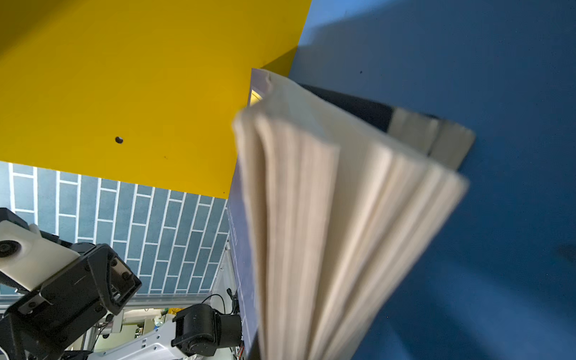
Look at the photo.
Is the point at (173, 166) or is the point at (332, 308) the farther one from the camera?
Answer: point at (173, 166)
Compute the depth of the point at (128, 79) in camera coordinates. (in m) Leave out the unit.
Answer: 0.190
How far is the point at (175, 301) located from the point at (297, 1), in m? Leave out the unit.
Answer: 0.915
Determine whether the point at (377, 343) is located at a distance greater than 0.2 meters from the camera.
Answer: No
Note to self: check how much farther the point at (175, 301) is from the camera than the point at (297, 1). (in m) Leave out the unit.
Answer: 0.614
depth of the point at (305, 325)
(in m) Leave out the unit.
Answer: 0.061
